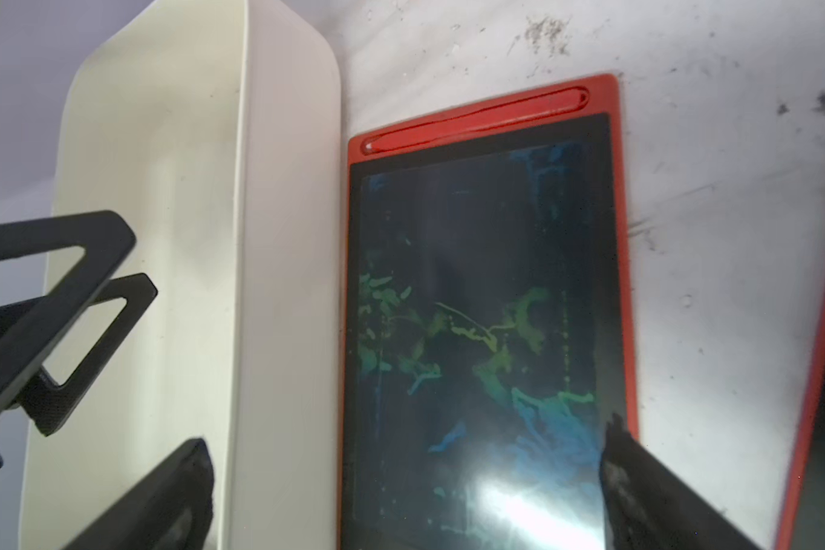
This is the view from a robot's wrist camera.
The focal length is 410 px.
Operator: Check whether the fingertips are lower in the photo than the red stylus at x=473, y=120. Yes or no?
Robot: Yes.
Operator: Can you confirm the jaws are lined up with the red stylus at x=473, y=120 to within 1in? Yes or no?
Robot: no
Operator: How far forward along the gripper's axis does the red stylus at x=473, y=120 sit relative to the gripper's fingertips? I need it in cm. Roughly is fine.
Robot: 14cm.
